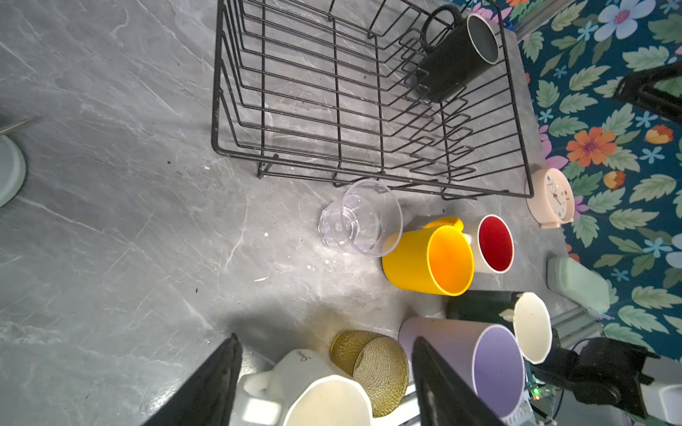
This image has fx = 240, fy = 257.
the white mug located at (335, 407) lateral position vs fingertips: 9 millimetres right.
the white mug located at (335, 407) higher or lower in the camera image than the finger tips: Lower.
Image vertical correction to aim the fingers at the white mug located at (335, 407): Down.
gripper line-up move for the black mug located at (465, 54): 214 millimetres right, 131 millimetres up.
